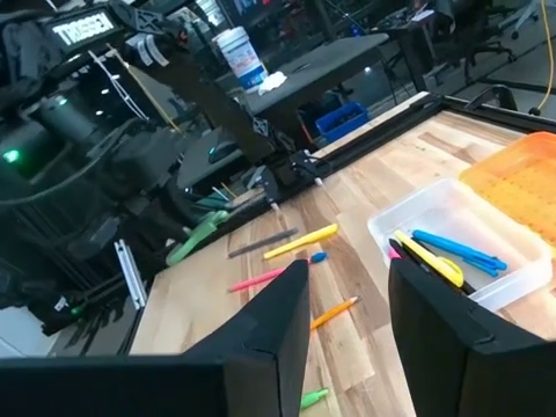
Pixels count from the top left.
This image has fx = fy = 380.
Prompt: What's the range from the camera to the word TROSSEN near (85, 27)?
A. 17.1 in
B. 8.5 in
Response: A. 17.1 in

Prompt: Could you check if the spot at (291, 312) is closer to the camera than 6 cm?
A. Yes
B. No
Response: B. No

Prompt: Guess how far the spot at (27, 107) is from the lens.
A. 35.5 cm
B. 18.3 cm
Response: A. 35.5 cm

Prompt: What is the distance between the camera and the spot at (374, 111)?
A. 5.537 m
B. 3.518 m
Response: B. 3.518 m

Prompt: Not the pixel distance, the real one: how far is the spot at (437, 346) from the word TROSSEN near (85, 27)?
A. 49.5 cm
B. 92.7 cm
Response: A. 49.5 cm

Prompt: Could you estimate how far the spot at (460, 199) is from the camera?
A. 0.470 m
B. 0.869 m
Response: A. 0.470 m

